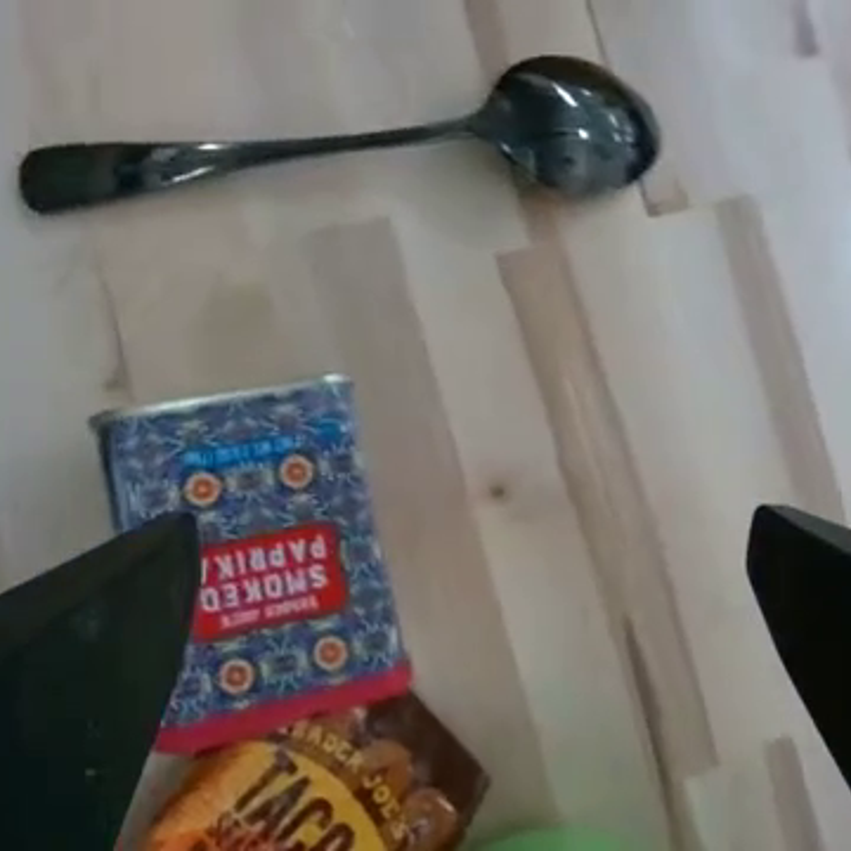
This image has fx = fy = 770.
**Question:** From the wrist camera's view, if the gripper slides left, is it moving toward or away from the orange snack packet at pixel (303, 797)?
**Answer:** toward

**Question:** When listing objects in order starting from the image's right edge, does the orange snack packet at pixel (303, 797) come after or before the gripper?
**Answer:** after

